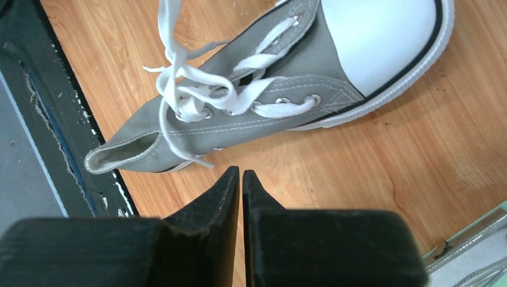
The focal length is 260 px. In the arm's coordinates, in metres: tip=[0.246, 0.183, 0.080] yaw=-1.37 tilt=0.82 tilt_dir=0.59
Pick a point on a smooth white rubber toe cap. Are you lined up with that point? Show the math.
Smooth white rubber toe cap: at (381, 29)
Where the gripper would land if lowered vertically: (276, 153)
Gap right in the image ≈ 0.071 m
Gap up in the image ≈ 0.077 m
Image right, in the arm's axes = (cos(yaw), sin(yaw)) = (cos(-1.37), sin(-1.37)) = (0.199, -0.980)
Image up, in the arm's axes = (-sin(yaw), cos(yaw)) = (0.980, 0.199)
Move = gap right · image right + gap up · image up = 0.071 · (0.199, -0.980) + 0.077 · (0.980, 0.199) = (0.090, -0.054) m
Target = tip + move = (0.246, 0.183) + (0.090, -0.054) = (0.336, 0.129) m
Length of the move = √(0.090² + (-0.054)²) = 0.105 m
Lined up (within 0.02 m)? 0.105 ≥ 0.02, so no
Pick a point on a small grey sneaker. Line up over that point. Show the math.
Small grey sneaker: at (330, 56)
Where the gripper would land if lowered vertically: (276, 153)
Gap right in the image ≈ 0.046 m
Gap up in the image ≈ 0.065 m
Image right, in the arm's axes = (cos(yaw), sin(yaw)) = (cos(-1.37), sin(-1.37)) = (0.199, -0.980)
Image up, in the arm's axes = (-sin(yaw), cos(yaw)) = (0.980, 0.199)
Move = gap right · image right + gap up · image up = 0.046 · (0.199, -0.980) + 0.065 · (0.980, 0.199) = (0.073, -0.032) m
Target = tip + move = (0.246, 0.183) + (0.073, -0.032) = (0.319, 0.151) m
Length of the move = √(0.073² + (-0.032)²) = 0.080 m
Lined up to begin with (within 0.02 m)? 0.080 ≥ 0.02, so no
